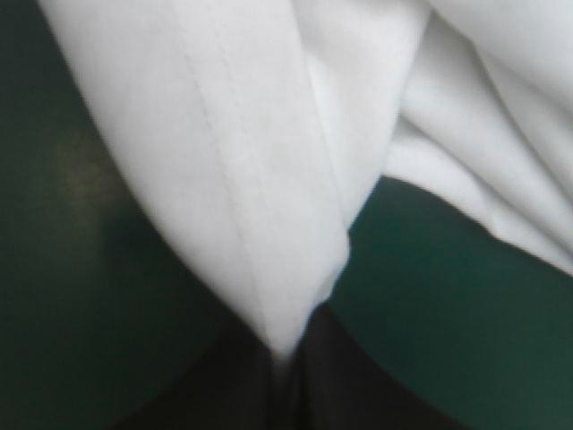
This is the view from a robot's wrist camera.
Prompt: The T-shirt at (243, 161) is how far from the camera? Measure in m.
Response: 0.082

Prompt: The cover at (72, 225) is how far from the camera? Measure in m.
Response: 0.115

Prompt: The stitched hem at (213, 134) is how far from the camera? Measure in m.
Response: 0.080

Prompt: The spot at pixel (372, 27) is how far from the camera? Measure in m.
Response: 0.092

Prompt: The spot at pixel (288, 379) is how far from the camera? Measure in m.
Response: 0.096

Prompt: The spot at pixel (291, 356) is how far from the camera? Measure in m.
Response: 0.095

